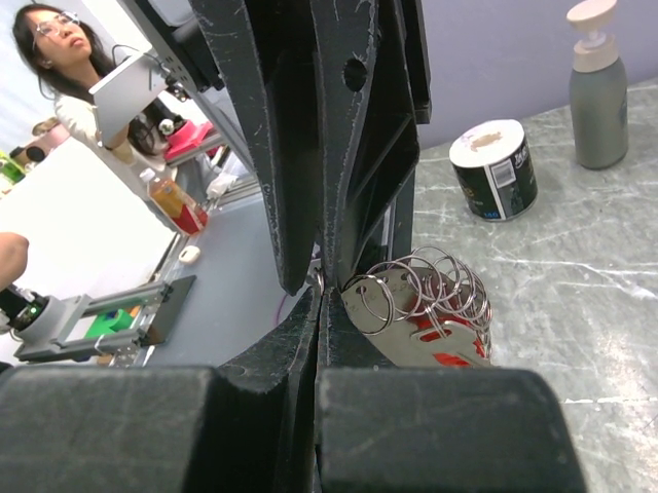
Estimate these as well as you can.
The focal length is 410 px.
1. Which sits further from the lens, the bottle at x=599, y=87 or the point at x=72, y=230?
the point at x=72, y=230
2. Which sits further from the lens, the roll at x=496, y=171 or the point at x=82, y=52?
the point at x=82, y=52
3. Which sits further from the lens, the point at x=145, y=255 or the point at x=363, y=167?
the point at x=145, y=255
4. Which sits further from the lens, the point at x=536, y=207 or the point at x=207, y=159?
the point at x=207, y=159
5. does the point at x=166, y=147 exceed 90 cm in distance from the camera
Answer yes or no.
yes
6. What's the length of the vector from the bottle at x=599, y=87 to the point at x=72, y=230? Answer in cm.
~234.3 cm
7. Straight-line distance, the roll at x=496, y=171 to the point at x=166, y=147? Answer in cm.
~123.7 cm
